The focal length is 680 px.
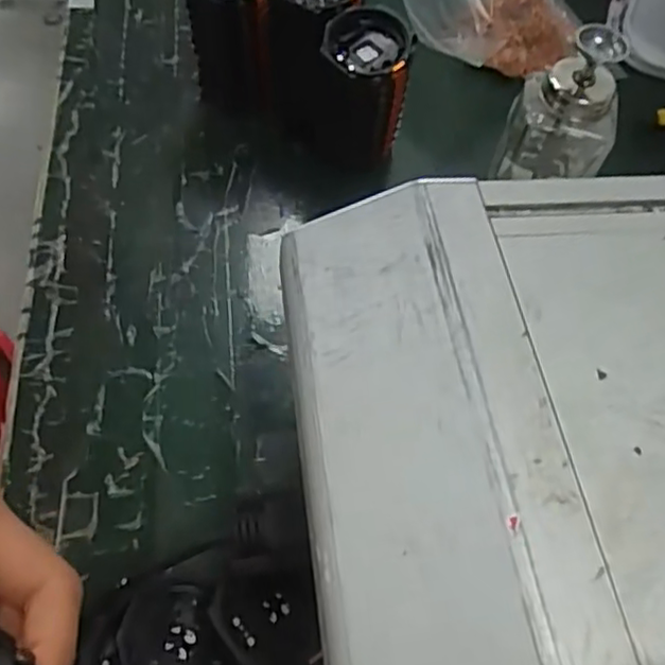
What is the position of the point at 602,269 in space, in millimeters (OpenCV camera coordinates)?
(90, -21, 229)

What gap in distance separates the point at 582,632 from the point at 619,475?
0.148 ft

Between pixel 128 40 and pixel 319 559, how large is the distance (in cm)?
45.6

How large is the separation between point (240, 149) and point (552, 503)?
0.334 meters

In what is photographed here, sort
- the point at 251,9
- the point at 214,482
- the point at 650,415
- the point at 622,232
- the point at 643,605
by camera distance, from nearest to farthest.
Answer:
the point at 643,605 < the point at 650,415 < the point at 622,232 < the point at 214,482 < the point at 251,9

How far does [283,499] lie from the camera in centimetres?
26.0

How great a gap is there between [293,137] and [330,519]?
0.975 feet

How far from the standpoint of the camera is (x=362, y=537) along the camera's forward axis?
0.193 metres

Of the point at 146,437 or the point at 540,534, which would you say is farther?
the point at 146,437

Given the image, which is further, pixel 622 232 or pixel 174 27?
pixel 174 27

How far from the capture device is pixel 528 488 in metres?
0.185

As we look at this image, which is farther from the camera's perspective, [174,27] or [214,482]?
[174,27]

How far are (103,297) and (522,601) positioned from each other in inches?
11.21

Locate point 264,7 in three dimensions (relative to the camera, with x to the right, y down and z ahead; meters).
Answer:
(-0.041, -0.192, 0.402)

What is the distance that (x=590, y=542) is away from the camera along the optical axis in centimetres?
17.9

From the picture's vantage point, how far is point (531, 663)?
0.534 feet

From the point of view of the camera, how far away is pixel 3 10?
6.104 ft

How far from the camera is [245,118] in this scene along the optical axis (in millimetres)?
449

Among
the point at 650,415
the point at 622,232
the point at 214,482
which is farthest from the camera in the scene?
the point at 214,482

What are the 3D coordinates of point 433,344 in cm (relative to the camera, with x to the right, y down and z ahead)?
(3.1, 0.4, 21.2)

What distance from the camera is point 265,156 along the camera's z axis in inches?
17.46

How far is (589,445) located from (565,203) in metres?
0.097

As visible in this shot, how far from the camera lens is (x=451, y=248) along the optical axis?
8.98 inches
